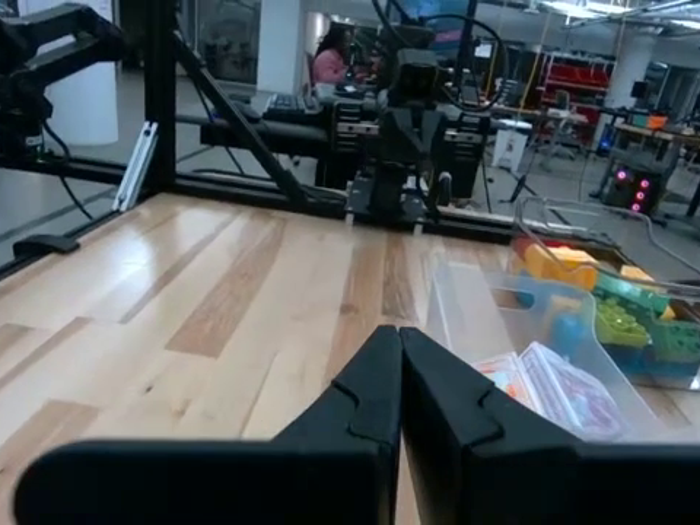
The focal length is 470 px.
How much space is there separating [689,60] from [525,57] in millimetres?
1416

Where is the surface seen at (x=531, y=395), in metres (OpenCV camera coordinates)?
(0.121, 0.089, 0.314)

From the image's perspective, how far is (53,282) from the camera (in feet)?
1.507

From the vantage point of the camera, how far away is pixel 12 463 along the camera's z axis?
0.270 m

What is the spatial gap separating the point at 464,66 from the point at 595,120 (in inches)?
162.83

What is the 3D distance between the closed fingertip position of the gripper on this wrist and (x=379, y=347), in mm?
19

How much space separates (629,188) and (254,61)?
146.58 inches

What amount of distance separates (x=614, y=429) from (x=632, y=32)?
5.111 meters

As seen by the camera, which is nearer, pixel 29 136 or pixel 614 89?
pixel 29 136

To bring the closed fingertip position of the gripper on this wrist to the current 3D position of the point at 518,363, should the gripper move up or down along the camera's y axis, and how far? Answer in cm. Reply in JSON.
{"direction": "down", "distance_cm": 5.6}

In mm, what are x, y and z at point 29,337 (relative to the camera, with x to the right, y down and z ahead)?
(-255, 60, 376)

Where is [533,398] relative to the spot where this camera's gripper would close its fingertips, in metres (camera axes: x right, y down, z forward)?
(0.110, 0.072, 0.203)

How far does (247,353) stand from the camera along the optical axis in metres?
0.398

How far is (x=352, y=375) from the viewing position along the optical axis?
79 millimetres

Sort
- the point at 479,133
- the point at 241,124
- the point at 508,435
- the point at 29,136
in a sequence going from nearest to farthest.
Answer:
the point at 508,435 < the point at 479,133 < the point at 241,124 < the point at 29,136

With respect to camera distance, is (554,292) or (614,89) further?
(614,89)

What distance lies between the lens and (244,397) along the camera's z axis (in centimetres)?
34.8

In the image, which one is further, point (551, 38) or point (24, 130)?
point (551, 38)

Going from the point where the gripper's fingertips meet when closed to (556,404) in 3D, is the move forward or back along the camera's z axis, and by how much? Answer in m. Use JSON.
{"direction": "forward", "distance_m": 0.184}

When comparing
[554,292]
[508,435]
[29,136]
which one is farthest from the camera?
[29,136]

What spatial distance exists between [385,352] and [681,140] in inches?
208.89

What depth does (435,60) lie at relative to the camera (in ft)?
1.748

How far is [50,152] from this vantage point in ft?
2.656

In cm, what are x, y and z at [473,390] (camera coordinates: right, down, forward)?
(1.9, 2.0, 7.3)

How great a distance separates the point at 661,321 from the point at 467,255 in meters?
0.292

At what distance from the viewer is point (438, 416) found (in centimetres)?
7.1

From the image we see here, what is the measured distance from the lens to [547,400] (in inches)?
11.90
